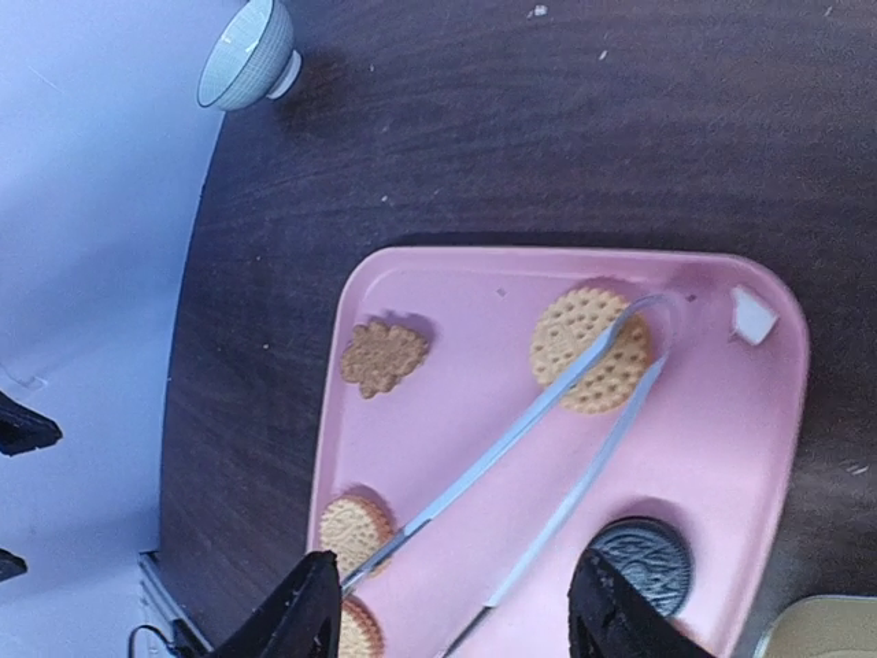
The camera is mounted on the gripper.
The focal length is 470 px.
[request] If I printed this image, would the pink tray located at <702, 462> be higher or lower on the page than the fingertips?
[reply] Higher
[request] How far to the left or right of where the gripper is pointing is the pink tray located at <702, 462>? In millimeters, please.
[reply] Right by 92 mm
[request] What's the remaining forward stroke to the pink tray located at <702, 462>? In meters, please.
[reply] 0.053 m
